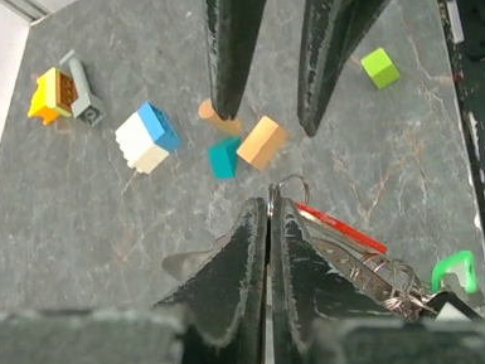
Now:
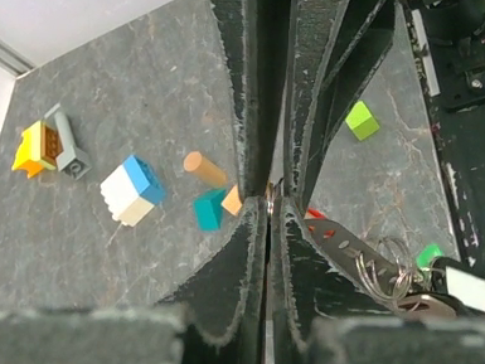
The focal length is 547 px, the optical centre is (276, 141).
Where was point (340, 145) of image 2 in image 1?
[358, 93]
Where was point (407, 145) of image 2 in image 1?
[428, 94]
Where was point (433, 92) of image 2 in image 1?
[457, 39]
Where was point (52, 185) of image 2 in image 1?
[68, 132]
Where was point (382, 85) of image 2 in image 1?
[403, 31]
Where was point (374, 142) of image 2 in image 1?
[394, 91]
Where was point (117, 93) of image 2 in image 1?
[132, 40]
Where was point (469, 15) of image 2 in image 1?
out of view
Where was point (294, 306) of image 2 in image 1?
on the gripper
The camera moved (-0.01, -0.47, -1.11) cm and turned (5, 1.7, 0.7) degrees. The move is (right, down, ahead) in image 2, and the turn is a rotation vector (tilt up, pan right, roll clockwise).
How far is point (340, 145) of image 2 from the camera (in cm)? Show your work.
Match in image 1: (358, 93)
Lens distortion: small
Corrected for the turn = (358, 93) rotated by (-5, -1.7, -0.7) degrees = (341, 140)
Shift in y = 140 - 145 = -5 px, too small to triangulate
Depth by eye ~ 56.9 cm
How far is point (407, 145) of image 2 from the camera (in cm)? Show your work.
Match in image 1: (428, 94)
Lens distortion: small
Corrected for the turn = (428, 94) rotated by (-5, -1.7, -0.7) degrees = (410, 140)
Shift in y = 140 - 145 = -5 px, too small to triangulate
Depth by eye ~ 53.0 cm
